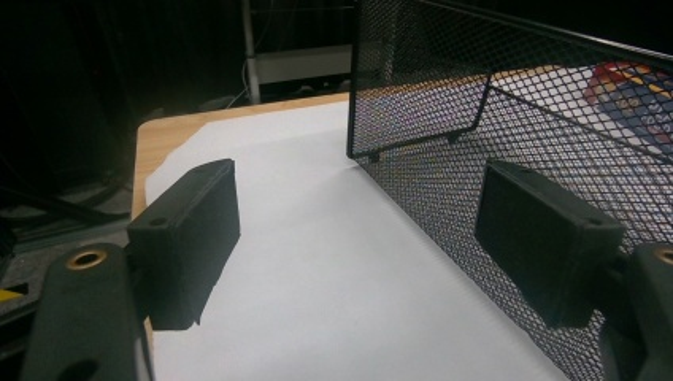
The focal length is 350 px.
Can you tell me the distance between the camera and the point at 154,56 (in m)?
1.665

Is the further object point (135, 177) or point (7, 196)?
point (7, 196)

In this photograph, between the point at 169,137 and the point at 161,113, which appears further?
the point at 161,113

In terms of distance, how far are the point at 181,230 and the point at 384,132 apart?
24.5cm

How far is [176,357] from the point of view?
0.187 m

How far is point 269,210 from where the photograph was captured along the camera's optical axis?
291 millimetres

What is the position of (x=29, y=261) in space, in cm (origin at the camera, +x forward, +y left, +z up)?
(109.4, 98.4, -22.5)

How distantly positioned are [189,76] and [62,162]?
2.468 ft

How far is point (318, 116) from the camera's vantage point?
452 millimetres

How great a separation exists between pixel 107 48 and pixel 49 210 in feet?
1.892

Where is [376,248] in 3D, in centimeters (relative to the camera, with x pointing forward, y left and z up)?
(25.8, -3.0, -4.3)

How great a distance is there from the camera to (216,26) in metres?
1.678

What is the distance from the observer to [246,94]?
6.173ft

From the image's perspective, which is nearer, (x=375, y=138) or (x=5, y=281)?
(x=375, y=138)

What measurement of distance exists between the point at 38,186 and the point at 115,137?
0.303 m

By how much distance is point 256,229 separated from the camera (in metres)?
0.272

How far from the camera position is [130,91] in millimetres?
1324

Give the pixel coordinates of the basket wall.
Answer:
[510,134]
